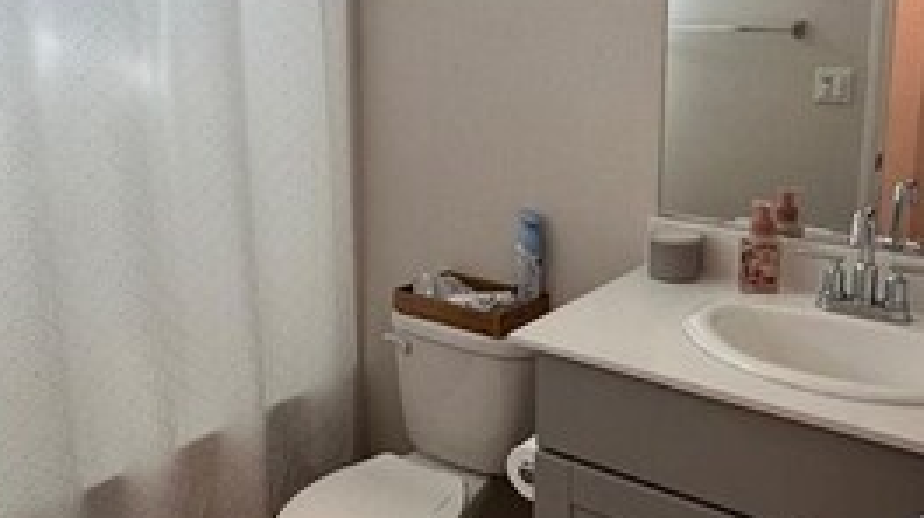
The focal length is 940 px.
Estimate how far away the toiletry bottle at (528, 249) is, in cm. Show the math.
Opposite edges: (531, 209), (530, 300)
Real size: about 20.0 cm
Size in the image = sqrt((531 - 530)^2 + (300 - 209)^2) = 91 px
Distance from the camera = focal length * real size / size in the image = 940 * 20.0 / 91 = 206.6 cm
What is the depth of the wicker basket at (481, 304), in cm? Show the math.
Opposite edges: (399, 286), (535, 319)
Real size: about 29.6 cm
Size in the image = sqrt((535 - 399)^2 + (319 - 286)^2) = 140 px
Distance from the camera = focal length * real size / size in the image = 940 * 29.6 / 140 = 198.7 cm
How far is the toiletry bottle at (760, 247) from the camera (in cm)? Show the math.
Opposite edges: (762, 200), (759, 294)
Real size: about 17.3 cm
Size in the image = sqrt((762 - 759)^2 + (294 - 200)^2) = 94 px
Distance from the camera = focal length * real size / size in the image = 940 * 17.3 / 94 = 173.0 cm
